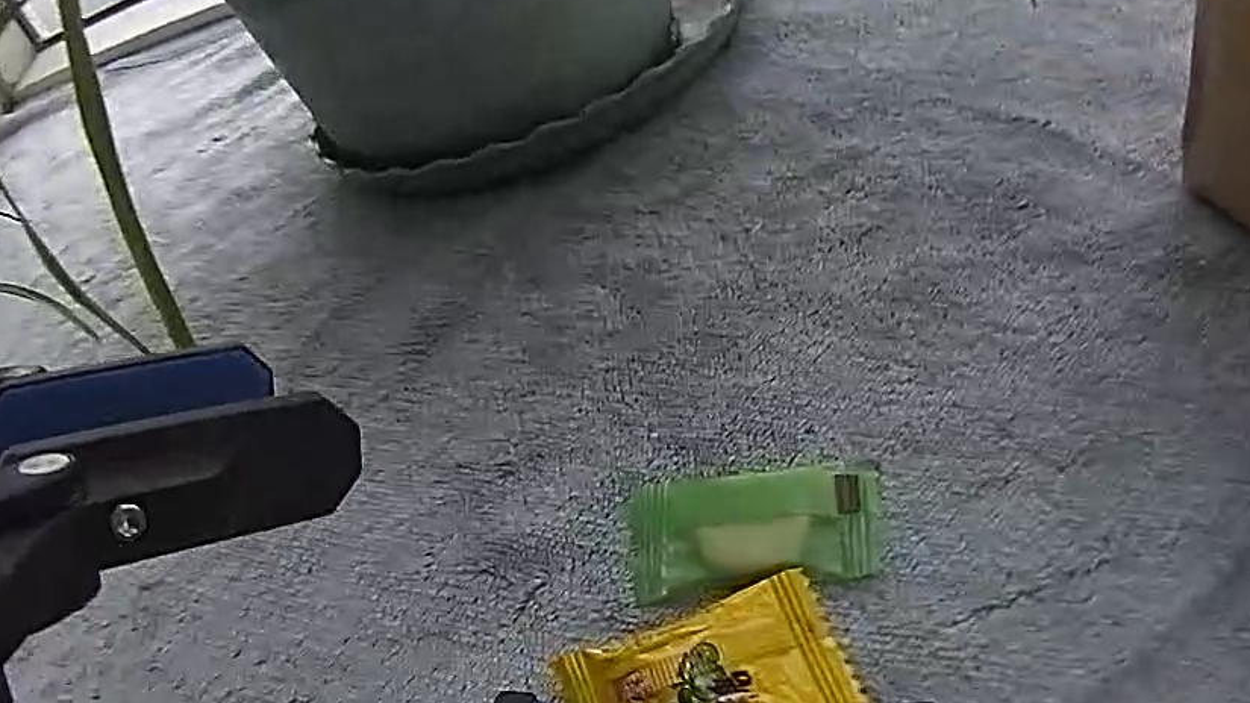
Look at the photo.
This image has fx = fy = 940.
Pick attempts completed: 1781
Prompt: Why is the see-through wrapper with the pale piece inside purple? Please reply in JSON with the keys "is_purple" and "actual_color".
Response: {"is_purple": false, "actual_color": "green"}

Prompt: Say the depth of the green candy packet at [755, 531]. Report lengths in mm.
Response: The distance from the camera to the green candy packet at [755, 531] is 169 millimeters.

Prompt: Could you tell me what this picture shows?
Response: A green packet and a yellow packet lie on a fuzzy grey cloth, with a dark gripper-like tool at the left, some thin green leaves, and a large pot on a saucer behind them.

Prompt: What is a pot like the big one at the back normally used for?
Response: It is normally used for growing a plant.

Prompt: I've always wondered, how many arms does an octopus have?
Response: An octopus has eight arms.

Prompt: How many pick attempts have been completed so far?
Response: 1781 pick attempts have been completed so far.

